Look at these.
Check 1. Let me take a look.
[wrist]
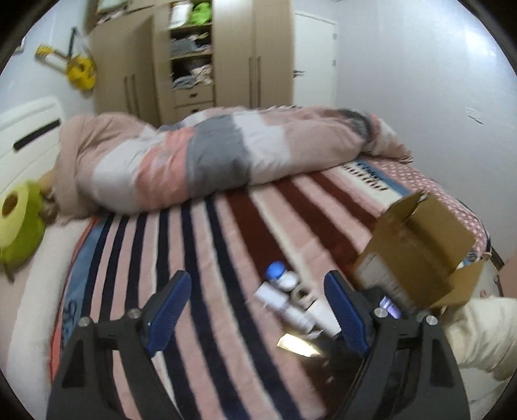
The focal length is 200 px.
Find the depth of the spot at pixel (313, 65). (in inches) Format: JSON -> {"answer_in": 84.2}
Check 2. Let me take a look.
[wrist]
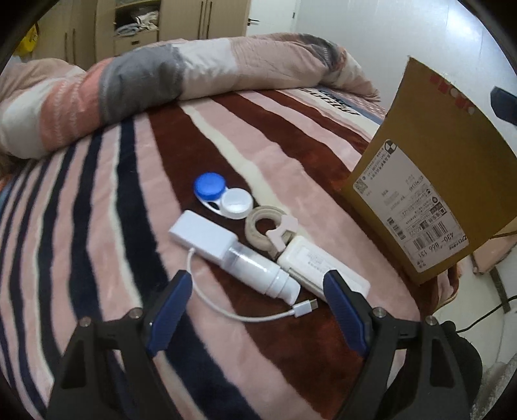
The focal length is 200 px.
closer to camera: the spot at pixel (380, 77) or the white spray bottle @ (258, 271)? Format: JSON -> {"answer": "white spray bottle @ (258, 271)"}
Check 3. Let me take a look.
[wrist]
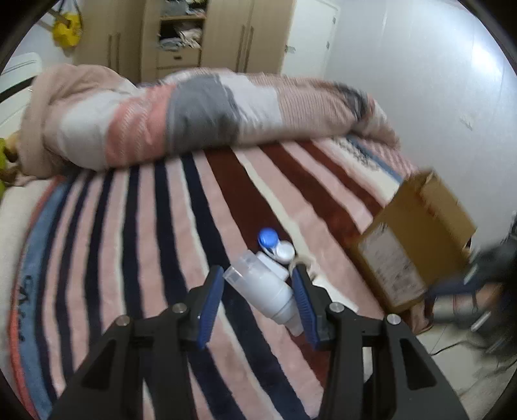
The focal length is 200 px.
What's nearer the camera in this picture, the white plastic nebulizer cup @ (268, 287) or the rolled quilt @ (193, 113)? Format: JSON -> {"answer": "white plastic nebulizer cup"}
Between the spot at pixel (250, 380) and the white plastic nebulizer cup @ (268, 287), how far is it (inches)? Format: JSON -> {"answer_in": 6.5}
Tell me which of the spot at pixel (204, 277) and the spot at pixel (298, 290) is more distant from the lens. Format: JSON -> {"answer": "spot at pixel (204, 277)"}
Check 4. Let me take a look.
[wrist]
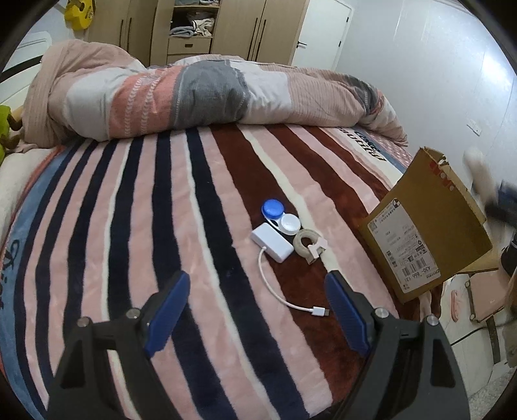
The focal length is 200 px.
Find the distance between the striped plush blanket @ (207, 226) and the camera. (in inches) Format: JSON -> {"answer_in": 10.1}
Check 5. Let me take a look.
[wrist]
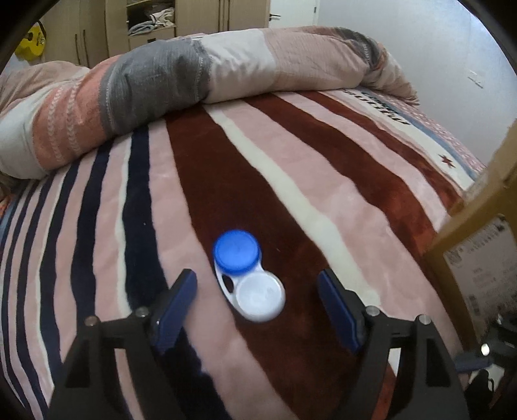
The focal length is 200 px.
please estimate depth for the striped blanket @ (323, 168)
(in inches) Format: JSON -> {"answer_in": 7.8}
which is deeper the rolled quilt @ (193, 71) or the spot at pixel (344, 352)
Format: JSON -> {"answer": "rolled quilt @ (193, 71)"}
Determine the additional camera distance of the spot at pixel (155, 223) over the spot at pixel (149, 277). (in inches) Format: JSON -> {"answer_in": 1.1}
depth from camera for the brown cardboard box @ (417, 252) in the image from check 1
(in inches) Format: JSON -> {"answer_in": 7.4}
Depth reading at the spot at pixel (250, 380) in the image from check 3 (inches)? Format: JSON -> {"answer_in": 7.0}
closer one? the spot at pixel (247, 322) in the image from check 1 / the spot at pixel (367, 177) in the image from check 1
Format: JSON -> {"answer": "spot at pixel (247, 322) in the image from check 1"}
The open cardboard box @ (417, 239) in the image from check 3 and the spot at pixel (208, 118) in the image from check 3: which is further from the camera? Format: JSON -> {"answer": "spot at pixel (208, 118) in the image from check 3"}
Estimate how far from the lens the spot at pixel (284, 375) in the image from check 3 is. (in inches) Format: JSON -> {"answer_in": 7.3}
